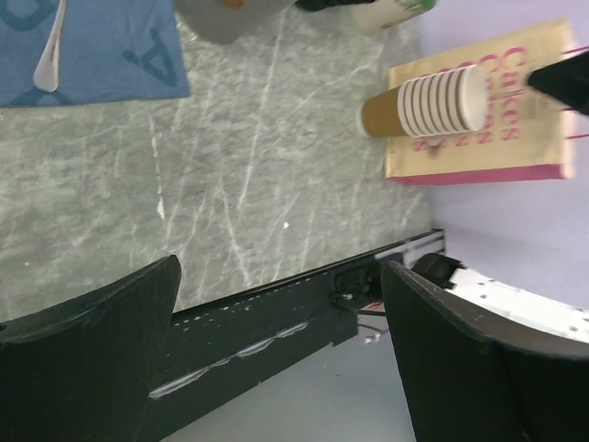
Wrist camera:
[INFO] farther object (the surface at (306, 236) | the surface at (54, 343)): The surface at (306, 236).
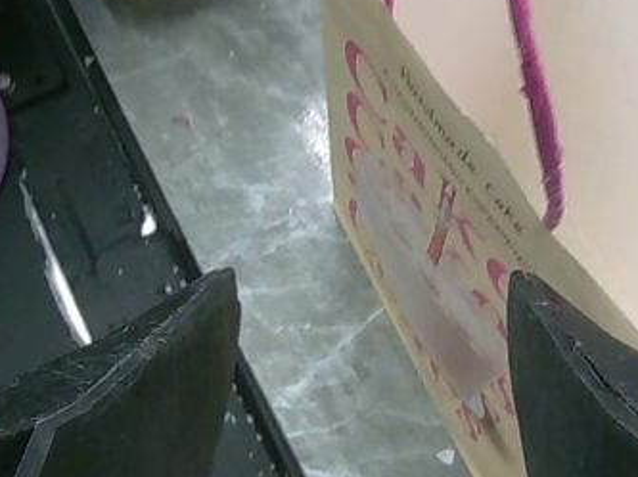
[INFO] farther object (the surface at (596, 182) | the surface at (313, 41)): The surface at (313, 41).
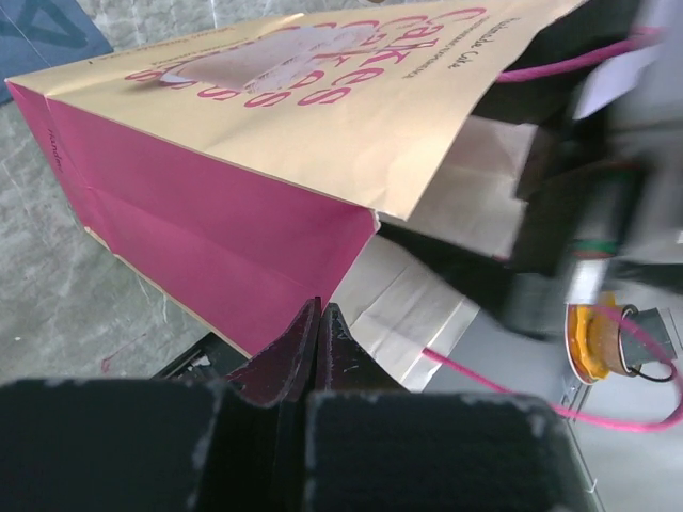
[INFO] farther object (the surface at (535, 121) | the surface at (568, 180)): The surface at (535, 121).
